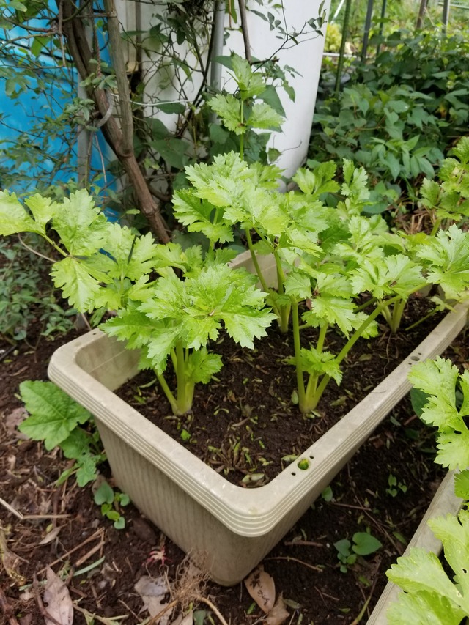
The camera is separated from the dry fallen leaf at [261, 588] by 78.1 cm.
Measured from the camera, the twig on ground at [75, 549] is 80.9 cm away.
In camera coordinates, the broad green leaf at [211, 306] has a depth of 61.5 cm.
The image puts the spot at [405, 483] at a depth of 87.8 cm.
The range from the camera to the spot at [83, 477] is 84.4 cm.
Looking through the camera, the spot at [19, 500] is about 85.1 cm away.
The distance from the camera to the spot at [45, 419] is 84.6 cm.
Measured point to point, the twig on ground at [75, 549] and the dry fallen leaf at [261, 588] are 24.5 cm apart.
